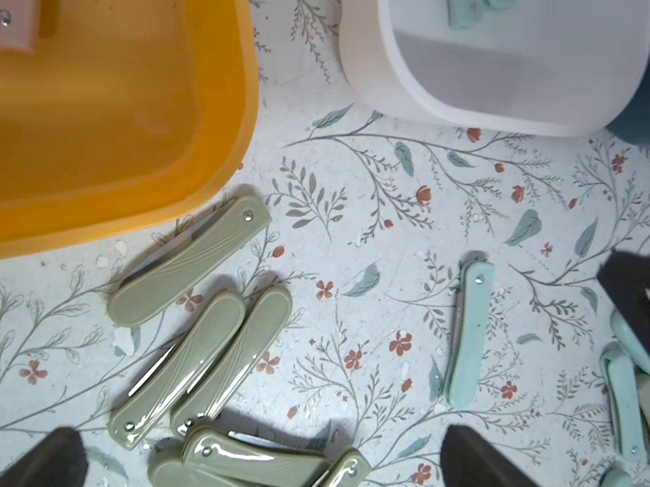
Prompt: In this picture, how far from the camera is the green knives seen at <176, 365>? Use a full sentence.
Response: The green knives seen at <176, 365> appears at a camera distance of 8.2 in.

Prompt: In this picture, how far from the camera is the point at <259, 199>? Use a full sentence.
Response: The point at <259, 199> appears at a camera distance of 8.5 in.

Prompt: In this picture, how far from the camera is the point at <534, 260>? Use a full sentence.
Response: The point at <534, 260> appears at a camera distance of 11.7 in.

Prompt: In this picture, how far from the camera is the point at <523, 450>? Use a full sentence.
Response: The point at <523, 450> appears at a camera distance of 12.6 in.

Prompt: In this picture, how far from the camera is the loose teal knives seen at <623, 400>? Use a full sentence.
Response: The loose teal knives seen at <623, 400> appears at a camera distance of 13.4 in.

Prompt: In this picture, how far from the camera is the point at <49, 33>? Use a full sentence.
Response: The point at <49, 33> appears at a camera distance of 6.5 in.

